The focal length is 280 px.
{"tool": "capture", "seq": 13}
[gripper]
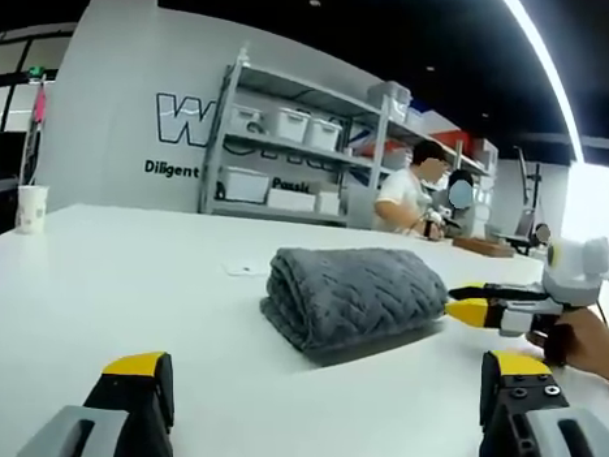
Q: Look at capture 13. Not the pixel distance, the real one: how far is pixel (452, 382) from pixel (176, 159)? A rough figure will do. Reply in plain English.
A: Close to 262 centimeters.
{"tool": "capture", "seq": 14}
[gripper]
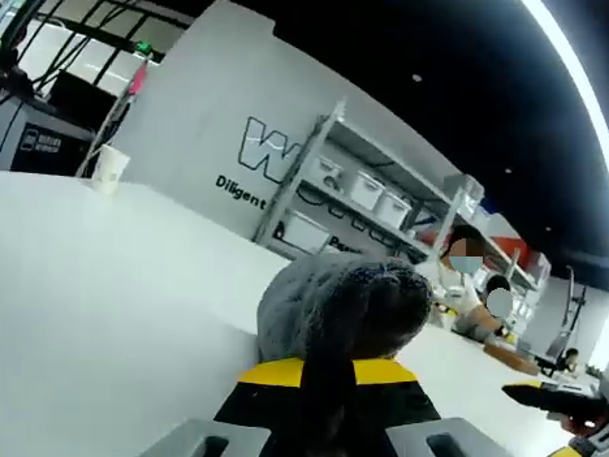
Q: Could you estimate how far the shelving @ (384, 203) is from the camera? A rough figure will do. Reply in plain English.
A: Looks like 229 centimeters.
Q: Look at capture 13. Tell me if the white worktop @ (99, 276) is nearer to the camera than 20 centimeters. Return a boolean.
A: false
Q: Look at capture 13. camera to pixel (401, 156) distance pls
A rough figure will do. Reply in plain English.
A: Depth: 305 centimeters.
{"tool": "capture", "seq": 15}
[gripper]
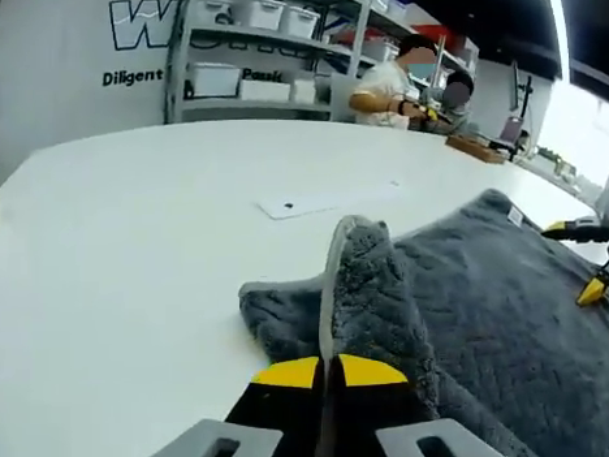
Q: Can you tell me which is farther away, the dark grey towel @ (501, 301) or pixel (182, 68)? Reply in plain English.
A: Pixel (182, 68) lies farther out.
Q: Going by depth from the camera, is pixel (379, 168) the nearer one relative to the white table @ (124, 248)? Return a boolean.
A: false
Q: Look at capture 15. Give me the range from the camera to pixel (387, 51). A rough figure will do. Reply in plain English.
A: Maybe 241 centimeters.
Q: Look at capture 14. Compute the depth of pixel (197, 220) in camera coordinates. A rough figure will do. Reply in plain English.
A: Roughly 79 centimeters from the viewpoint.
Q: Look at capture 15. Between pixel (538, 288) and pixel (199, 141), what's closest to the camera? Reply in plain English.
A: Pixel (538, 288), by the look of it.
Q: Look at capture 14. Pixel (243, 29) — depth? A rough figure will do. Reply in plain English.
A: I'd estimate 224 centimeters.
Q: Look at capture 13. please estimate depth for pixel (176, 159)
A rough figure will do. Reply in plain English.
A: About 231 centimeters.
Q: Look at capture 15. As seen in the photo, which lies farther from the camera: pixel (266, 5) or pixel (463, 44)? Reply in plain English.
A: The farther one is pixel (463, 44).
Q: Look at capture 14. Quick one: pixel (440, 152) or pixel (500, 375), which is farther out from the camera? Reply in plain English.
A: Looks like pixel (440, 152).
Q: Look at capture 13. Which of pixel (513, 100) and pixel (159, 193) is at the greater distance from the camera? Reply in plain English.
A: It would be pixel (513, 100).
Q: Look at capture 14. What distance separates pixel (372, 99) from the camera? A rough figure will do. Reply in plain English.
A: Approximately 286 centimeters.
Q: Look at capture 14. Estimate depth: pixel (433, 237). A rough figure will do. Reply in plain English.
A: Depth: 293 centimeters.
